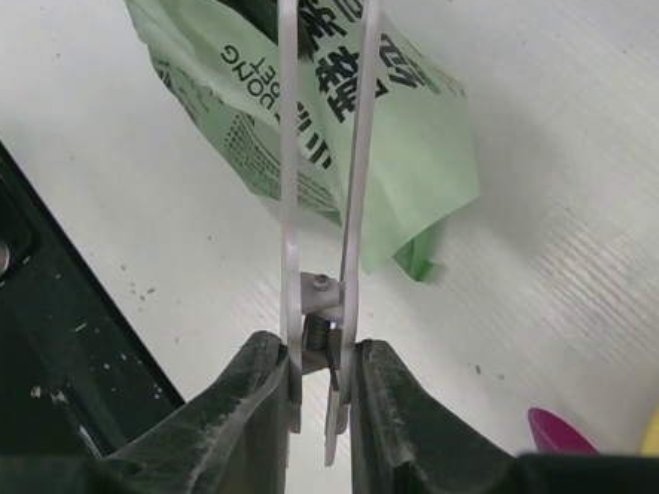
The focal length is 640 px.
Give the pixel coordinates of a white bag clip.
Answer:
(357, 134)

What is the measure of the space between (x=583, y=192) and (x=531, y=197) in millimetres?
28

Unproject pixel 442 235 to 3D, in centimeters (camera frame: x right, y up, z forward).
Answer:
(6.6, 0.6, 37.5)

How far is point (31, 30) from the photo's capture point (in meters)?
0.519

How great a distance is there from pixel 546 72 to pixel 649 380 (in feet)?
0.590

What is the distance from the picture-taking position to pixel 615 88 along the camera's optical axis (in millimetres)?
357

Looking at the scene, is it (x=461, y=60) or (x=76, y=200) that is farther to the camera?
(x=76, y=200)

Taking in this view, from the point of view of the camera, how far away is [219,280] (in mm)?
419

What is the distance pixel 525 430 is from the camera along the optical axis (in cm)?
33.9

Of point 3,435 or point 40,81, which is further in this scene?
point 40,81

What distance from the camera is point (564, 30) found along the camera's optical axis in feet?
1.223

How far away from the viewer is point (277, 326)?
0.400m

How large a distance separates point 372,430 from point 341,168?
0.502 feet

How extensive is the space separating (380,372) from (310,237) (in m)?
0.296

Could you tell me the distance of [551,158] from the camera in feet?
1.187

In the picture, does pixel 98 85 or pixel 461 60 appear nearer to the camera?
pixel 461 60

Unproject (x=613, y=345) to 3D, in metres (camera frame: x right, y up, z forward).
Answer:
(0.149, -0.052, 0.333)

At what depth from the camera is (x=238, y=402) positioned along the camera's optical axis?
9.7 centimetres
